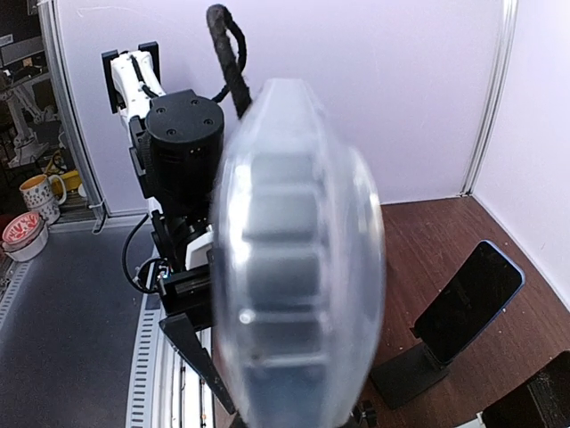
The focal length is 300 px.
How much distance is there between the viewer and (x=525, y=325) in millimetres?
421

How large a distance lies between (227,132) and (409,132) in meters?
0.432

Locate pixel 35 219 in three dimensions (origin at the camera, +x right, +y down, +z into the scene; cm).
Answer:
(-62.8, 1.9, 56.3)

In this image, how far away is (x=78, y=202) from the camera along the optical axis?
0.714 metres

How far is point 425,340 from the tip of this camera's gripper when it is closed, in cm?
30.6

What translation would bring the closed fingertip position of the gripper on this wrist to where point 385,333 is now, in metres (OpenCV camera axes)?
(0.152, 0.139, 0.351)

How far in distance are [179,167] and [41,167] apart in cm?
111.8

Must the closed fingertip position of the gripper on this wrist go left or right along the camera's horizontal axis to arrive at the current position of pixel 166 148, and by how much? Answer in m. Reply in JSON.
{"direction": "left", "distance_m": 0.080}

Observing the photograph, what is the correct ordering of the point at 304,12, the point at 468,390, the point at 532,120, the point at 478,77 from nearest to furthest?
the point at 468,390, the point at 304,12, the point at 532,120, the point at 478,77

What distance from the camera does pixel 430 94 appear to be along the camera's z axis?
0.633 metres

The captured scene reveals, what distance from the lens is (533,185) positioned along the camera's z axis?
0.563 meters

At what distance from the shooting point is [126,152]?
0.594 metres

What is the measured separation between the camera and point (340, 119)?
642mm

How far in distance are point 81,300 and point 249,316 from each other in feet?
1.939

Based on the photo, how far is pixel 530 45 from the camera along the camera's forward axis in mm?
488

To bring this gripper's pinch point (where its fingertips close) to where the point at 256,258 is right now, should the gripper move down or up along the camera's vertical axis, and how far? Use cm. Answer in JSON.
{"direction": "up", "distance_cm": 4.7}

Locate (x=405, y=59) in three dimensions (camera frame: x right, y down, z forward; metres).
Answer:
(0.256, -0.337, 0.575)

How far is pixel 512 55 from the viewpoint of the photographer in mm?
552

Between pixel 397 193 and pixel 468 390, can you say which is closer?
pixel 468 390

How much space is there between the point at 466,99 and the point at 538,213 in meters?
0.339

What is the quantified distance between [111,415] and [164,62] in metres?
0.608

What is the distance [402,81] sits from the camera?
60.7cm

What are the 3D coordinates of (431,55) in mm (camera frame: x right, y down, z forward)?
(325, -357, 575)

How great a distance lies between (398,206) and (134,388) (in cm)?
67.6

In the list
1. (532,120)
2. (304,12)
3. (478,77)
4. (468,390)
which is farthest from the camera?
(478,77)

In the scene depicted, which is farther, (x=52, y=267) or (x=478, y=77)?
(x=478, y=77)

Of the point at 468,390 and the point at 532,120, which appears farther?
the point at 532,120
